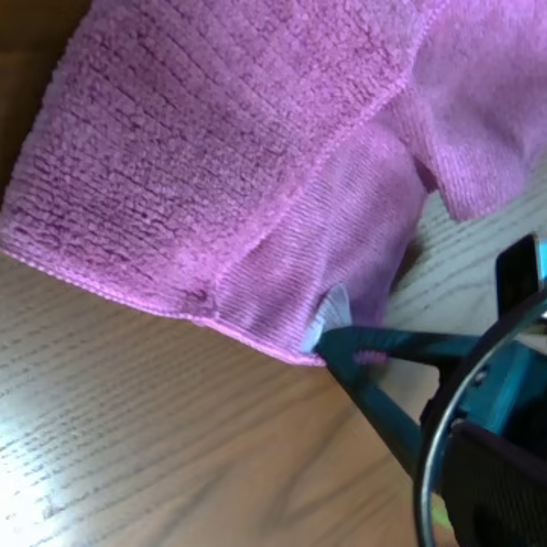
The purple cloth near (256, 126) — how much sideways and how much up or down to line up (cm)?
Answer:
1.7 centimeters to the right and 4.4 centimeters up
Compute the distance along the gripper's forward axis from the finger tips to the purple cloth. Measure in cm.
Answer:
10.0 centimeters
